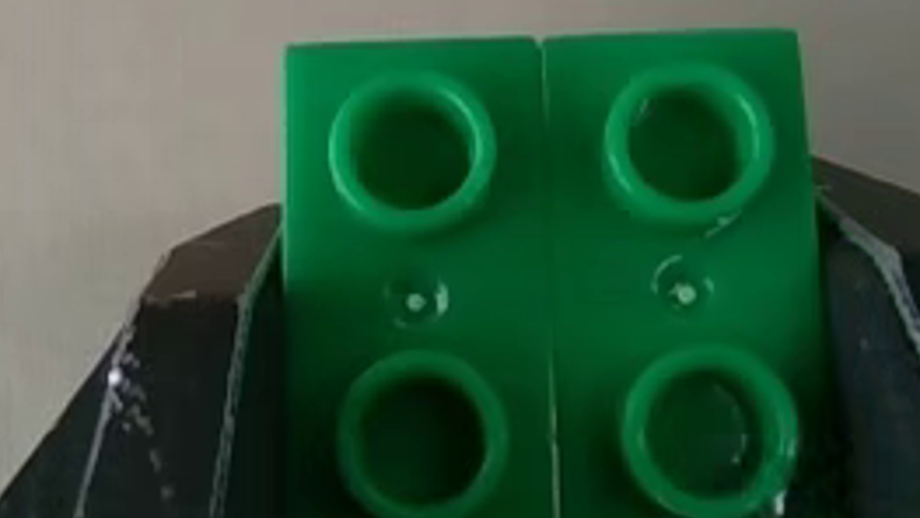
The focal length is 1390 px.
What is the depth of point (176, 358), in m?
0.07
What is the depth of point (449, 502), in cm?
8.1
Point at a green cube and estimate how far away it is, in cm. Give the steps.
Pixel: (418, 470)
Opposite edges: (286, 316), (549, 308)
Span in the image = √((549 - 286)² + (316 - 308)²) = 263 px
Actual span ≈ 1.6 cm
Distance = focal length · actual span / span in the image = 1390 · 1.6 / 263 = 8.5 cm
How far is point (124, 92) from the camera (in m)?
0.14
